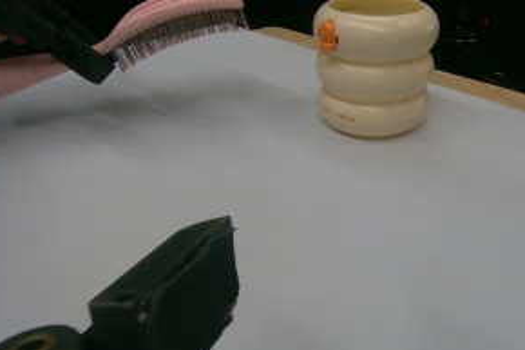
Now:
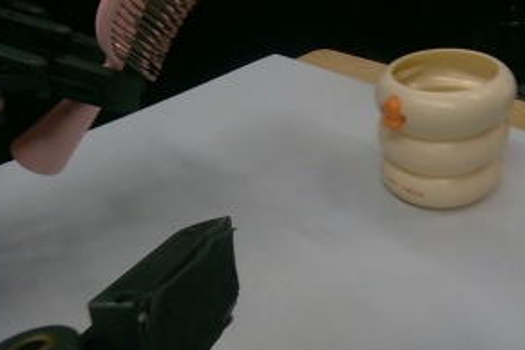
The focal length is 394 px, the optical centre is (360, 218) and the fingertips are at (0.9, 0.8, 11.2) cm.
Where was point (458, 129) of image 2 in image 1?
[387, 53]
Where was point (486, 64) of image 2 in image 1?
[412, 4]
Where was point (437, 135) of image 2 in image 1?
[367, 57]
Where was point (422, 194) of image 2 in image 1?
[354, 120]
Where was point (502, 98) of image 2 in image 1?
[426, 31]
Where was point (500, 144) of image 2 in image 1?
[425, 77]
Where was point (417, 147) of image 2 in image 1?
[349, 71]
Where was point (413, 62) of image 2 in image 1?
[348, 2]
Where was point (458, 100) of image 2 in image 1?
[387, 25]
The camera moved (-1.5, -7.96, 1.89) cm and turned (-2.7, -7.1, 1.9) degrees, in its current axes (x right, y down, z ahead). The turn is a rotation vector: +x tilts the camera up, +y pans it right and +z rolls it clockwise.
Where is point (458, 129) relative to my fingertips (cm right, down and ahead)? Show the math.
In image 1: (387, 53)
Lens distortion: small
Corrected for the turn = (387, 53) rotated by (2.7, 7.1, -1.9) degrees = (432, 26)
Disparity in y = 26 - 129 = -103 px
Pixels from centre = 26 - 218 = -192 px
Depth = (focal length * move down - pixels from centre * move ahead) / disparity = (394 * (-7.96) - (-192) * 1.89) / (-103) = (-3136.24 - (-362.88)) / (-103) = -2773.36 / (-103) = 26.9 cm
Right of the camera = (x - centre x) * depth / focal length = (458 - 360) * 26.9 / 394 = 6.7 cm
Down from the camera = (y - centre y) * depth / focal length = (129 - 218) * 26.9 / 394 = -6.1 cm
Offset = (right, down, depth) - fingertips = (6.7, -6.1, 26.9) - (0.9, 0.8, 11.2) = (5.8, -6.9, 15.7) cm
Between the fingers? no
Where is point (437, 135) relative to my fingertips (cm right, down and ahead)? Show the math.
In image 1: (367, 57)
Lens distortion: small
Corrected for the turn = (367, 57) rotated by (2.7, 7.1, -1.9) degrees = (411, 32)
Disparity in y = 32 - 135 = -103 px
Pixels from centre = 32 - 218 = -186 px
Depth = (focal length * move down - pixels from centre * move ahead) / disparity = (394 * (-7.96) - (-186) * 1.89) / (-103) = (-3136.24 - (-351.54)) / (-103) = -2784.7 / (-103) = 27.0 cm
Right of the camera = (x - centre x) * depth / focal length = (437 - 360) * 27.0 / 394 = 5.3 cm
Down from the camera = (y - centre y) * depth / focal length = (135 - 218) * 27.0 / 394 = -5.7 cm
Offset = (right, down, depth) - fingertips = (5.3, -5.7, 27.0) - (0.9, 0.8, 11.2) = (4.4, -6.5, 15.8) cm
Between the fingers? no
